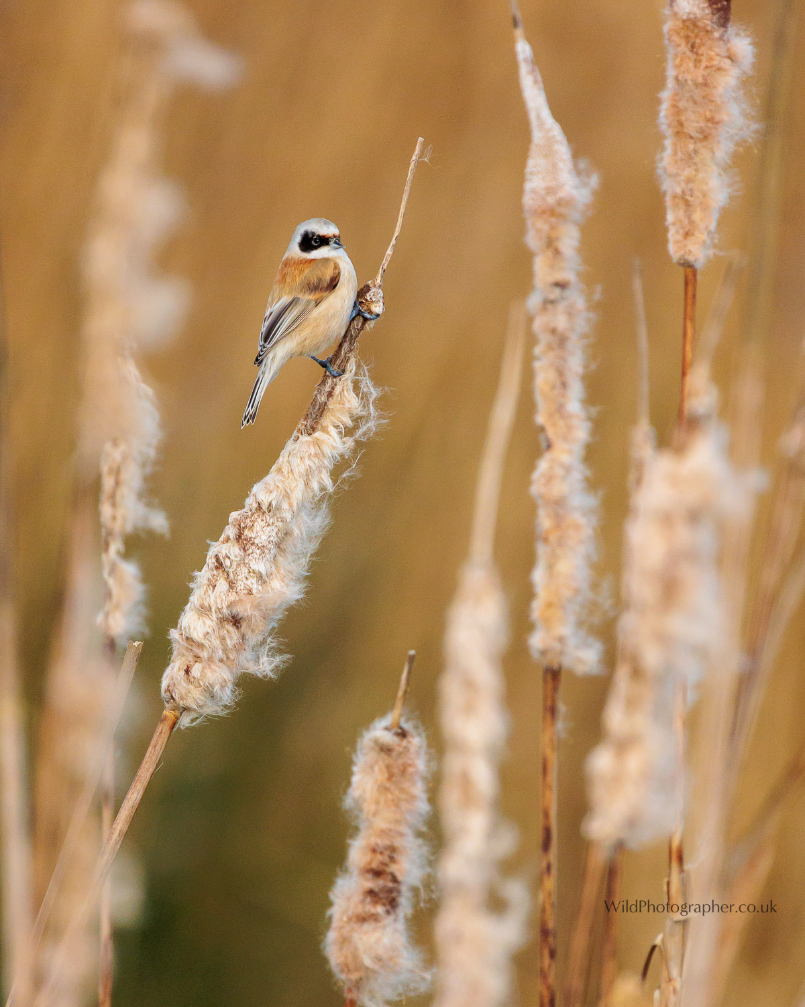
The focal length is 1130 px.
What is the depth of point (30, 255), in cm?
62.5
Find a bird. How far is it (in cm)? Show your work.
Pixel: (305, 305)
Endpoints: (241, 428), (335, 227)
Span in the image = sqrt((335 - 241)^2 + (428 - 227)^2) = 222 px
Real span: about 10.3 cm
Depth = focal length * real span / span in the image = 1130 * 10.3 / 222 = 52.4 cm
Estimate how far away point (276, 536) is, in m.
0.304
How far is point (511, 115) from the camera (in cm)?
65.5
